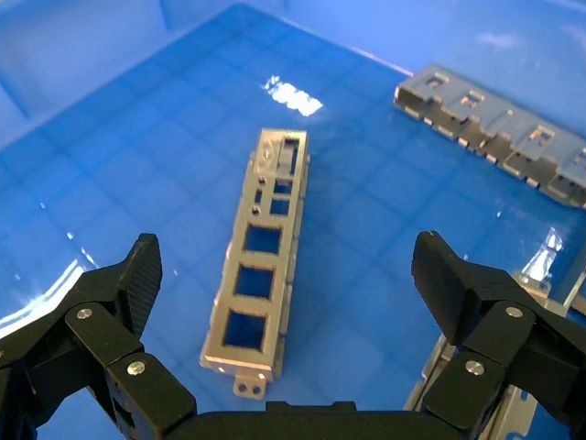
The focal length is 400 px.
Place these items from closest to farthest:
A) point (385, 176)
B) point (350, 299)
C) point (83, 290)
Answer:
1. point (83, 290)
2. point (350, 299)
3. point (385, 176)

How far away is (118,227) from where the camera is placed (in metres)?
0.213

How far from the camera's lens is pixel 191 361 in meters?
0.174

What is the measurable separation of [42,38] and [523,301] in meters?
0.285

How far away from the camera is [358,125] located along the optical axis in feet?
0.819

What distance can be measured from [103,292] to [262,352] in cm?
6.7

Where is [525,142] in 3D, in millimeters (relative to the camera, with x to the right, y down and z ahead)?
(120, -40, 217)

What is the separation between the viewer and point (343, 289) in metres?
0.191

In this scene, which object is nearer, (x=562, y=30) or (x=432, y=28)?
(x=562, y=30)

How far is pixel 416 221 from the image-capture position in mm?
211

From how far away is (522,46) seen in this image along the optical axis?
0.736ft

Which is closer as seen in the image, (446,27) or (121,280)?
(121,280)

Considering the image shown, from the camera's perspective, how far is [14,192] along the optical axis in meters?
0.228

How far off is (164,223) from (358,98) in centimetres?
14.7

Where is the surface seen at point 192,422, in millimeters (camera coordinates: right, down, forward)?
(-18, 35, 68)

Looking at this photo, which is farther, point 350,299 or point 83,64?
point 83,64

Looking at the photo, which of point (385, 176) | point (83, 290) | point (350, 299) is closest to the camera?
point (83, 290)

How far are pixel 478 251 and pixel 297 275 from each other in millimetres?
89

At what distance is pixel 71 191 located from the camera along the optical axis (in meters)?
0.228

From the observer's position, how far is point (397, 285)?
0.192 m

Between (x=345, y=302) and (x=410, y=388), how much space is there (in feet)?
0.146

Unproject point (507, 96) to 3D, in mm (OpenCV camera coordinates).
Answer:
(125, -72, 243)

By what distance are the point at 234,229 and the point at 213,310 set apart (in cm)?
3.9
